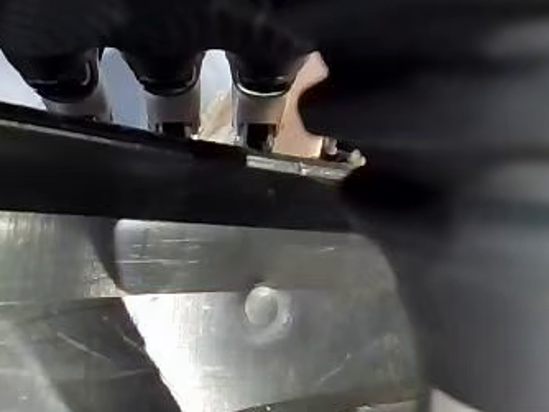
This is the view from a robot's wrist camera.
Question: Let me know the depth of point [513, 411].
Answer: 64 mm.

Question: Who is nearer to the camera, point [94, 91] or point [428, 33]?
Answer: Point [428, 33].

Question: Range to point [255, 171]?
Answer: 127 mm.

